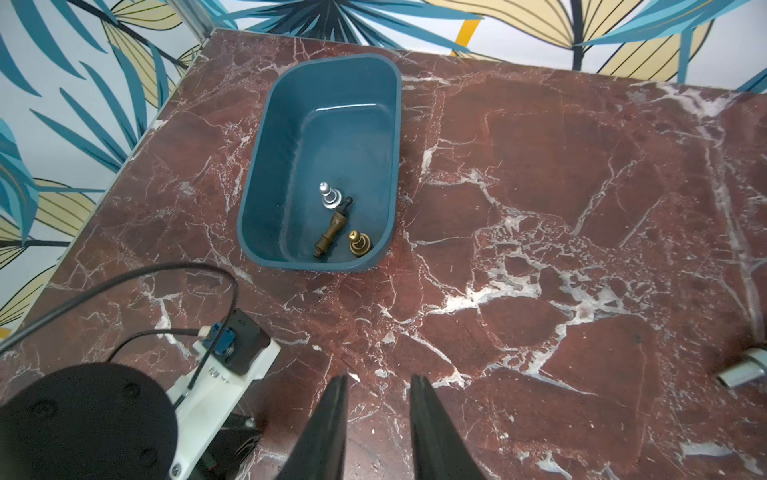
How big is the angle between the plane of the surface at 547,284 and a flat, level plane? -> 0°
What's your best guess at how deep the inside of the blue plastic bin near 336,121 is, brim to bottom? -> 6.3 cm
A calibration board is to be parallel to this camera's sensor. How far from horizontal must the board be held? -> 21°
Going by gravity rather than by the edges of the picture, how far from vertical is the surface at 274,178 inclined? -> 8°
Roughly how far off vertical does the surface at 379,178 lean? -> 89°
